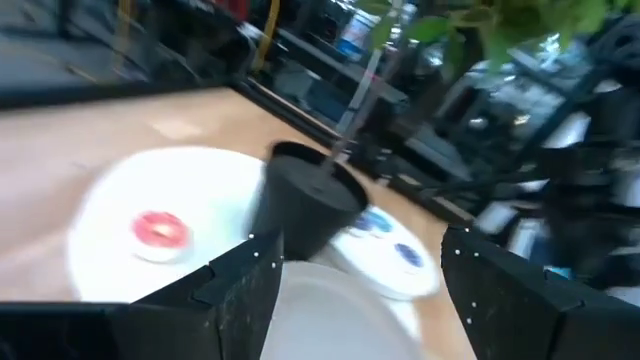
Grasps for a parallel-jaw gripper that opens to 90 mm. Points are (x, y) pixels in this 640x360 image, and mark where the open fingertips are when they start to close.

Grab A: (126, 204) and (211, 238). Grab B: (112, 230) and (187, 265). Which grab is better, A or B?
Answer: B

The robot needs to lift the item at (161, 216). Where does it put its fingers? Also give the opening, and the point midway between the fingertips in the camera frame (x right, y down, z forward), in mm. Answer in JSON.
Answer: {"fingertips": [[108, 256], [191, 228]], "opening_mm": 78, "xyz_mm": [-143, 49, 275]}

